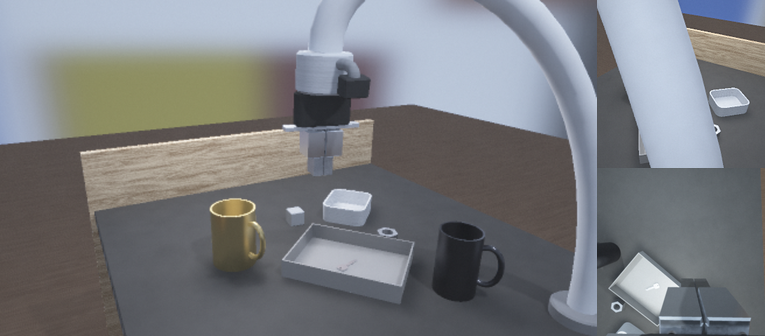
For this image, determine the depth of the nut near [617, 307]. Measure in millimetres. 386
Find the real distance, not the image one, between the tray near [641, 281] and the key near [654, 286]. Measure in millimetres. 51
How far back from the lens is the tray near [641, 281], in millimetres? 374
Any idea how far the nut near [617, 307] is from the surface at [646, 315], in millimetres? 118
What's the depth of the surface at [750, 304] in this frame, in millimetres? 387
How much distance separates the camera from the key near [654, 286], in millimetres? 373
If I'm looking through this camera, how far away is the surface at [672, 206], in millimetres? 336
Can you estimate how far the surface at [704, 198] is from the surface at [705, 253], in millimetres? 179
